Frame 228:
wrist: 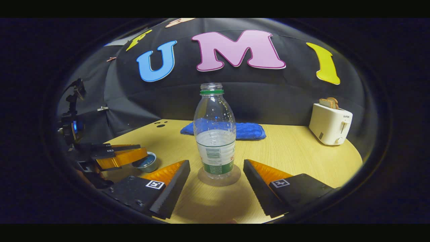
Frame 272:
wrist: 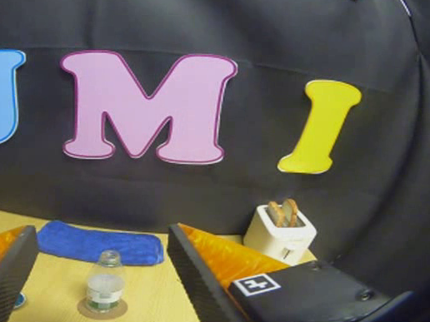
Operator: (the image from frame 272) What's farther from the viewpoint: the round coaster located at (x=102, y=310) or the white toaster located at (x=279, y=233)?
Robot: The white toaster.
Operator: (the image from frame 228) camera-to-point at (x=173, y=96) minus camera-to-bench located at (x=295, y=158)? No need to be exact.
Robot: Approximately 34 cm.
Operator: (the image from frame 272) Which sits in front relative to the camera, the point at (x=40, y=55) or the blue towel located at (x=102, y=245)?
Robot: The point at (x=40, y=55).
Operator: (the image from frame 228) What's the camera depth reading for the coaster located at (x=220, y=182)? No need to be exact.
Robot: Approximately 17 cm.
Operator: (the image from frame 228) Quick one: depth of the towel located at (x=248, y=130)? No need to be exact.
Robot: Approximately 38 cm.
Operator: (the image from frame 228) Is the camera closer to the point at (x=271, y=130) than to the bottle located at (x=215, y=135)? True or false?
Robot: False.
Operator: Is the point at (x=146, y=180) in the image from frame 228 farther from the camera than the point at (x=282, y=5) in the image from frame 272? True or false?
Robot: False.
